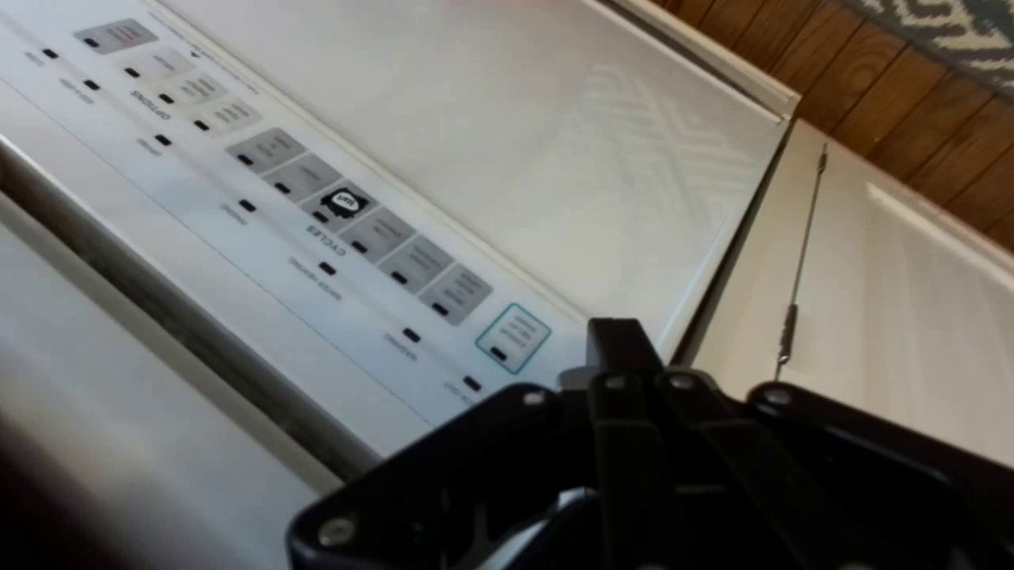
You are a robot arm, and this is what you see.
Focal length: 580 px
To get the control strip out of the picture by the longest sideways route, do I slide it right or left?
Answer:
right
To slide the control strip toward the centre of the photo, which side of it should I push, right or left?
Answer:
left
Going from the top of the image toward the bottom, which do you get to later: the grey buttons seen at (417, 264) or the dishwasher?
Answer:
the grey buttons
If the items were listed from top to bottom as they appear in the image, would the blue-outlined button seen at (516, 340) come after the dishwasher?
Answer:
yes
